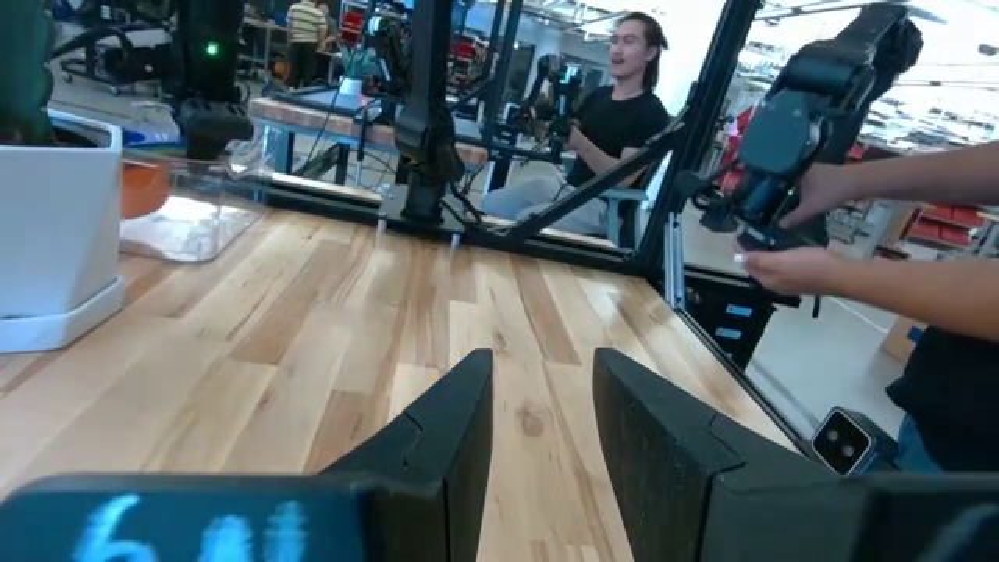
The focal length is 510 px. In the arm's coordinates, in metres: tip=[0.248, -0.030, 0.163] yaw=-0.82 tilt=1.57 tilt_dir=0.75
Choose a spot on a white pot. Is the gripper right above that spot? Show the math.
White pot: pixel (60, 216)
Spot straight below the gripper: below the picture
Gap right in the picture ≈ -0.280 m
Gap up in the picture ≈ 0.213 m
Picture right, in the arm's axes = (cos(yaw), sin(yaw)) = (cos(-0.82), sin(-0.82)) = (0.682, -0.731)
Picture up, in the arm's axes = (-sin(yaw), cos(yaw)) = (0.731, 0.682)
Move = gap right × picture right + gap up × picture up = -0.280 × (0.682, -0.731) + 0.213 × (0.731, 0.682) = (-0.035, 0.350) m
Target = tip + move = (0.248, -0.030) + (-0.035, 0.350) = (0.213, 0.320) m
Distance to move = √((-0.035)² + 0.350²) = 0.352 m
Lined up (within 0.02 m)? 0.352 ≥ 0.02, so no
